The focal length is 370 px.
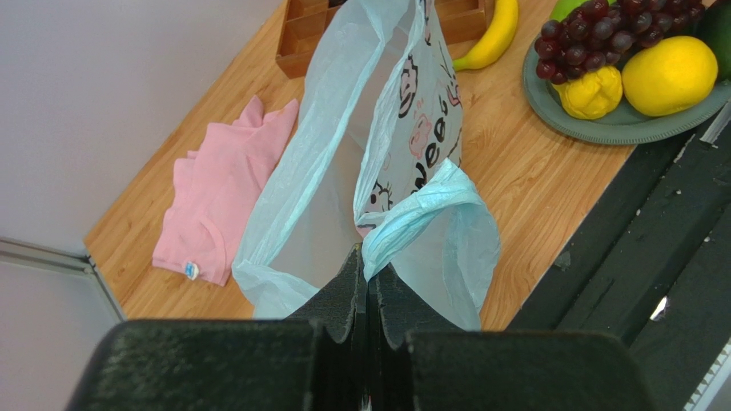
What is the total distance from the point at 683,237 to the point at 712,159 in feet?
0.308

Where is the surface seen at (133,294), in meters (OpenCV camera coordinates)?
(-0.403, 0.145, 0.626)

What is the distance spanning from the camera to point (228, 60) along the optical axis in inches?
29.85

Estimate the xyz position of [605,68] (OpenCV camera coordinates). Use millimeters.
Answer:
(252, -150, 393)

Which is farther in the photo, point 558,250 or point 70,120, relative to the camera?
point 70,120

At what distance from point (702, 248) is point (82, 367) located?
2.647 feet

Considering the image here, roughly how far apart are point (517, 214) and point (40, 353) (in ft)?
2.231

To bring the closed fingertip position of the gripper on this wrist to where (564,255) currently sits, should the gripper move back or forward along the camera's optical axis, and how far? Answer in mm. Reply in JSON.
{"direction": "forward", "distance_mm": 262}

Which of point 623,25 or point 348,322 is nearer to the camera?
point 348,322

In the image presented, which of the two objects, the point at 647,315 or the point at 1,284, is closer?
the point at 647,315

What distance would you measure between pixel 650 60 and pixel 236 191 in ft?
1.838

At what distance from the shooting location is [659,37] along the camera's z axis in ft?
1.187

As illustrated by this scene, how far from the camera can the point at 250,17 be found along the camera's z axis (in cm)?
74.5

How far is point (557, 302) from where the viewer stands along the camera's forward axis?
0.397 metres

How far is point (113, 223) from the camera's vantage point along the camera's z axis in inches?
28.07

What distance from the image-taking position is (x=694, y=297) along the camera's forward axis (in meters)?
0.350

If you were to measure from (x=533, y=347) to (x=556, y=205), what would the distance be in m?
0.446

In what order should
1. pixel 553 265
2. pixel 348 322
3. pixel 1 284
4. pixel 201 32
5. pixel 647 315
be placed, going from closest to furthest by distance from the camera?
pixel 348 322 < pixel 647 315 < pixel 553 265 < pixel 1 284 < pixel 201 32

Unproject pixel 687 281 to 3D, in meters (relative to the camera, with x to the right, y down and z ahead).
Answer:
(0.308, 0.071, 0.356)

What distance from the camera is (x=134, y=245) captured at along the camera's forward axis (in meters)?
0.668

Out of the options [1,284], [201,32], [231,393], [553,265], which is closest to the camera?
[231,393]

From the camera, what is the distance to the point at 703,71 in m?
0.355

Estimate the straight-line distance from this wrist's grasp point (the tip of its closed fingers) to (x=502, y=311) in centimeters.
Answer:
31.6

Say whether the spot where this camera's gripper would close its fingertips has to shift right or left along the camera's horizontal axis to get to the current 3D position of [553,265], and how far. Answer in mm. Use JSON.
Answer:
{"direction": "right", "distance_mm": 205}

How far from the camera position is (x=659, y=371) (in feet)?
1.115

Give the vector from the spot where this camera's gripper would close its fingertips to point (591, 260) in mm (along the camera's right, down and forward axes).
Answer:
(241, 36, 250)

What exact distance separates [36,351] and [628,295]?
759 mm
